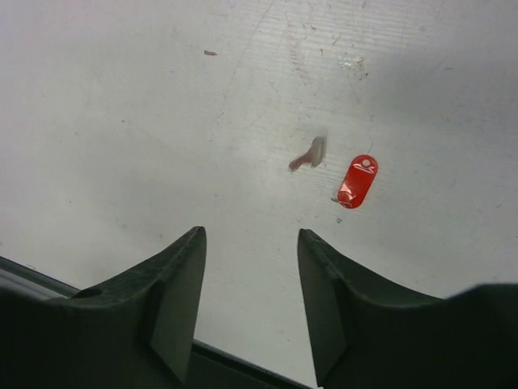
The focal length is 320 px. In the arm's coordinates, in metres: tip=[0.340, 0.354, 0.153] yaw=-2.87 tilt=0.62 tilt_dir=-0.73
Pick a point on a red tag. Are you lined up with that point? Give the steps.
Red tag: at (362, 170)
Where the gripper would land, going straight down: (314, 160)
Gap right in the picture ~ 0.040 m
Gap up in the picture ~ -0.005 m
Picture right, in the arm's axes = (cos(yaw), sin(yaw)) = (cos(-2.87), sin(-2.87)) = (-0.963, -0.268)
Picture up, in the arm's axes = (-sin(yaw), cos(yaw)) = (0.268, -0.963)
Move = gap right * picture right + gap up * picture up = 0.040 * (-0.963, -0.268) + (-0.005) * (0.268, -0.963) = (-0.040, -0.006) m
Target = tip + move = (0.340, 0.354) + (-0.040, -0.006) = (0.300, 0.348) m
Distance to move = sqrt((-0.040)**2 + (-0.006)**2) = 0.040 m
Lined up (within 0.02 m)? 0.040 >= 0.02, so no
